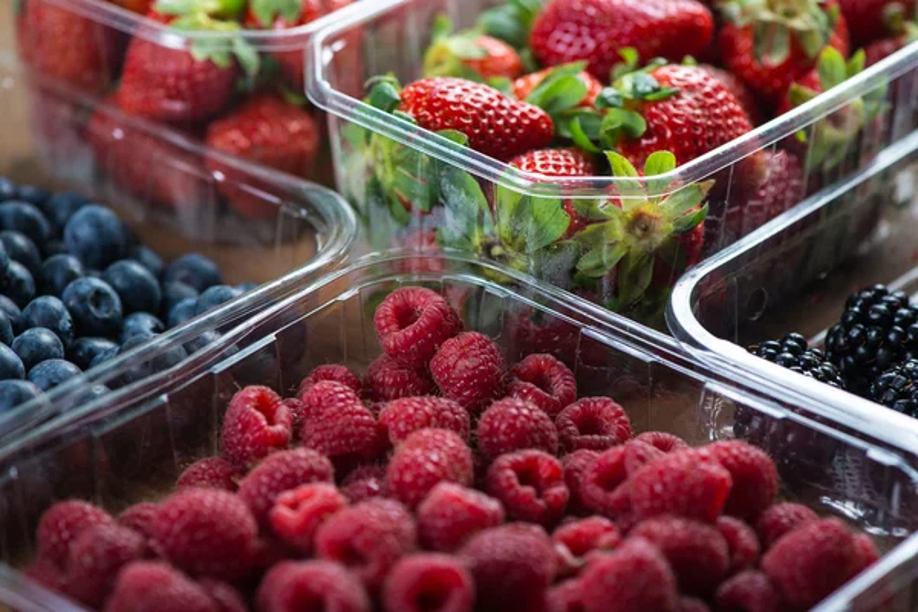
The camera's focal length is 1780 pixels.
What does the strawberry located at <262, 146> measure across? about 1.3 in
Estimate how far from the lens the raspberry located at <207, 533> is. about 13.3 in
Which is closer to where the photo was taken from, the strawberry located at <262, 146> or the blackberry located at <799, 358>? the blackberry
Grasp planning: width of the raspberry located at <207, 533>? about 0.8 in
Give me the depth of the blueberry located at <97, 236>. about 19.3 in
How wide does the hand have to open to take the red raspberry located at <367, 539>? about 0.7 in
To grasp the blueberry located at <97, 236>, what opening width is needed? about 0.6 in
